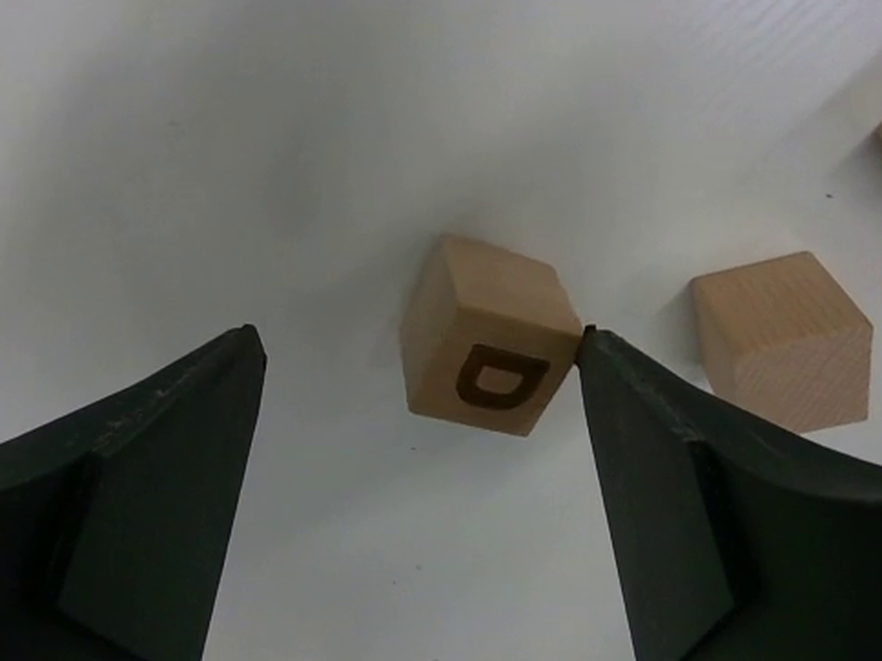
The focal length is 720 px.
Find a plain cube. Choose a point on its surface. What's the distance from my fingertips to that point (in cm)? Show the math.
Where the fingertips would meet: pixel (417, 346), depth ≈ 14.9 cm
Plain cube: pixel (782, 337), depth ≈ 15.1 cm
Ahead = object depth − fingertip depth = 15.1 − 14.9 = 0.2 cm
Right of the fingertips ≈ 7.7 cm
Down from the fingertips ≈ -0.2 cm
Straight-line distance = √(ahead² + right² + down²) = √(0.2² + 7.7² + (-0.2)²) = 7.7 cm
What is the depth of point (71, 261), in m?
0.168
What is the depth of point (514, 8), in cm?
13.9
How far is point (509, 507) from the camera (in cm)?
21.6
